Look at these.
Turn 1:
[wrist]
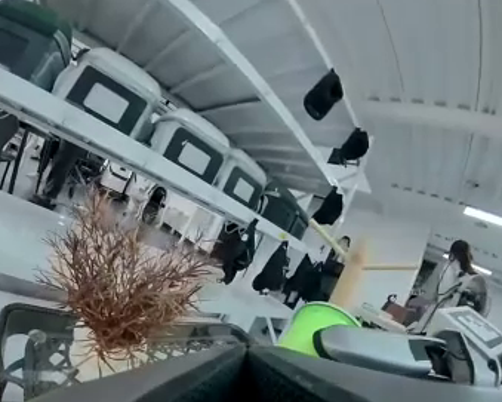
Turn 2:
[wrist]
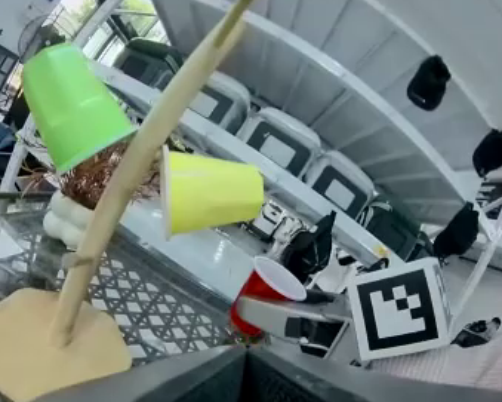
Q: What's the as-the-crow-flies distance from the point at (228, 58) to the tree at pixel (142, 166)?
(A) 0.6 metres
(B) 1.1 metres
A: (B) 1.1 metres
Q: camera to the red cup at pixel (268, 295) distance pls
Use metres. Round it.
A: 0.2 metres
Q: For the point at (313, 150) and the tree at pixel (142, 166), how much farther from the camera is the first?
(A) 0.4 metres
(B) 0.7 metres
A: (B) 0.7 metres
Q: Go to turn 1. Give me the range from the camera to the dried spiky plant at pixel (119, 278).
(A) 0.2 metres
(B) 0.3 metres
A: (A) 0.2 metres
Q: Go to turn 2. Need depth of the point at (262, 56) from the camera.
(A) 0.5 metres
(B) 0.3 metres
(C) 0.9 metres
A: (C) 0.9 metres
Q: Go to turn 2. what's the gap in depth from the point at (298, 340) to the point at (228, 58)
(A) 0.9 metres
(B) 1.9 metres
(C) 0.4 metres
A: (A) 0.9 metres
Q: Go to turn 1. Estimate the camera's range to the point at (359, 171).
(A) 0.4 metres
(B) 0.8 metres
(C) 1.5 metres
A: (C) 1.5 metres
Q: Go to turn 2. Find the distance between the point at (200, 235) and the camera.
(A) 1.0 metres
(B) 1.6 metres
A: (A) 1.0 metres
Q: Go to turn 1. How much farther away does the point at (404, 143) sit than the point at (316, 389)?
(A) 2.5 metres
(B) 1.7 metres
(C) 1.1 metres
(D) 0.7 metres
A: (A) 2.5 metres
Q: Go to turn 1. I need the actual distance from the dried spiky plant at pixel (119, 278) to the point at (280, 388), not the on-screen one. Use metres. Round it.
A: 0.2 metres
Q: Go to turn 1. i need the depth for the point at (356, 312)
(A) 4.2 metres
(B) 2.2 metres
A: (B) 2.2 metres
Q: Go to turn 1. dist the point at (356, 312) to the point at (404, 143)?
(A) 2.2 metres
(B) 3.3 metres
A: (A) 2.2 metres
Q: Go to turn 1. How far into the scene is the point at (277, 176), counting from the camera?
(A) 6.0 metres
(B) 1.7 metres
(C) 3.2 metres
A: (B) 1.7 metres
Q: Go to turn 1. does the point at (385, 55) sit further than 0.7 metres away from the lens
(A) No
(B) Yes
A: (B) Yes
